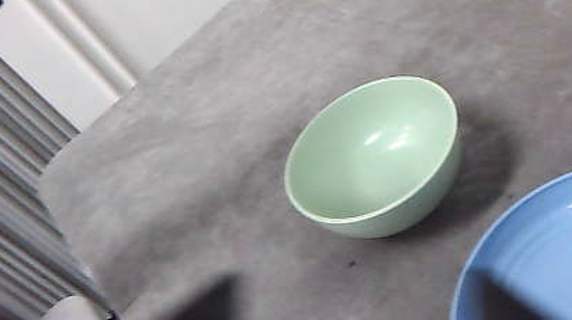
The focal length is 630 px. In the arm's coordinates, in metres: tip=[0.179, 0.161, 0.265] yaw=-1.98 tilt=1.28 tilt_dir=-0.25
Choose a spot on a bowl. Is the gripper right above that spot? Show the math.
Bowl: at (374, 162)
Spot straight below the gripper: below the picture
Offset right in the picture: about -0.097 m
Offset up in the picture: about 0.304 m
Picture right, in the arm's axes = (cos(yaw), sin(yaw)) = (cos(-1.98), sin(-1.98)) = (-0.398, -0.917)
Picture up, in the arm's axes = (-sin(yaw), cos(yaw)) = (0.917, -0.398)
Move = offset right * picture right + offset up * picture up = -0.097 * (-0.398, -0.917) + 0.304 * (0.917, -0.398) = (0.317, -0.032) m
Goal = tip + move = (0.179, 0.161) + (0.317, -0.032) = (0.496, 0.129) m
Length of the move = sqrt(0.317^2 + (-0.032)^2) = 0.319 m
Lined up (within 0.02 m)? 0.319 >= 0.02, so no
